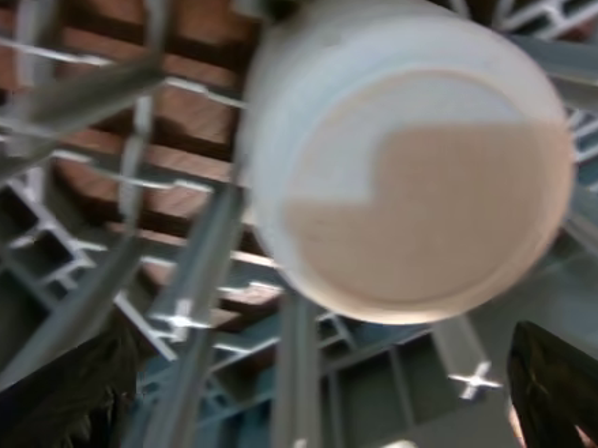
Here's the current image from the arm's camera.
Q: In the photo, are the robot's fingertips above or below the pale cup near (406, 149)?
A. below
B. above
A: A
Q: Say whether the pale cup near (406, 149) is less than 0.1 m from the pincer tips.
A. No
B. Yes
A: B
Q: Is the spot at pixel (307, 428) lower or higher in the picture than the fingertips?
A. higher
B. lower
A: B
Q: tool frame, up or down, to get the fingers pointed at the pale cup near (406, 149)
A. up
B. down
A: A
